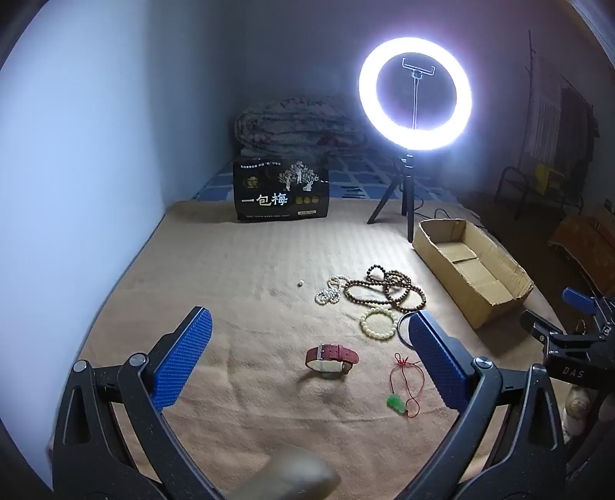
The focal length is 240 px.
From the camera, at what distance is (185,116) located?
2.143 ft

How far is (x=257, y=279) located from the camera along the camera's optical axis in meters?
0.42

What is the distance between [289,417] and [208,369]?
4.99 inches

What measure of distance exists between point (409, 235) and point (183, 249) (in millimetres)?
527

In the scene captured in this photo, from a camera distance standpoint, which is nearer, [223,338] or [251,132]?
[223,338]

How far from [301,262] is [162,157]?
503 mm

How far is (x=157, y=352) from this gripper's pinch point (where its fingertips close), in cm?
8.4

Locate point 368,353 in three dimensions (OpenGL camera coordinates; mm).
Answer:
(83, -154, -297)

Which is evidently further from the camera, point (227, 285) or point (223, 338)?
point (227, 285)

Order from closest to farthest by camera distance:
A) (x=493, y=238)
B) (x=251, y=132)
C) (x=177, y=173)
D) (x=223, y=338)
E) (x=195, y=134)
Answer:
(x=223, y=338)
(x=493, y=238)
(x=177, y=173)
(x=195, y=134)
(x=251, y=132)

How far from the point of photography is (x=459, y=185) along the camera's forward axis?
5.708 feet

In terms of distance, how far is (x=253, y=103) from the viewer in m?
1.06

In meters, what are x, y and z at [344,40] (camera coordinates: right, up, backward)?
(0.245, 1.368, -1.160)

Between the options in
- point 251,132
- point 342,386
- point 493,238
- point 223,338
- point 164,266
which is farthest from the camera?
point 251,132

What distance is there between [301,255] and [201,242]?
0.771 feet

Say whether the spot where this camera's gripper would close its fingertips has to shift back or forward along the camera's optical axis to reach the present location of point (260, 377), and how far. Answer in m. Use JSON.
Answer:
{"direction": "forward", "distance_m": 0.136}

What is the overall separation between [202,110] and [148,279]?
71.4 cm

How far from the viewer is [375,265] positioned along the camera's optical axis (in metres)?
0.43

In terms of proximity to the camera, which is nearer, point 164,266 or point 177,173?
point 164,266

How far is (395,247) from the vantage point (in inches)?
20.07

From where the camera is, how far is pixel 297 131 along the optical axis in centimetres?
113.4

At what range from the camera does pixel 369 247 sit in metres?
0.51

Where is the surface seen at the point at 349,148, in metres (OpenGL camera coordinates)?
(0.222, 0.510, -1.199)

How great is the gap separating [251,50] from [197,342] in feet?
5.69

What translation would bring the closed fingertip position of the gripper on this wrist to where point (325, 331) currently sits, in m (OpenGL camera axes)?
(0.026, -0.095, -0.200)

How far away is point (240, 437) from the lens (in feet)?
0.64

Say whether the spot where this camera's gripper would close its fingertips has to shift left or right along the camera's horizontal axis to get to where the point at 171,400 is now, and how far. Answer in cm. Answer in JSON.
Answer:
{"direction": "left", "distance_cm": 5.0}
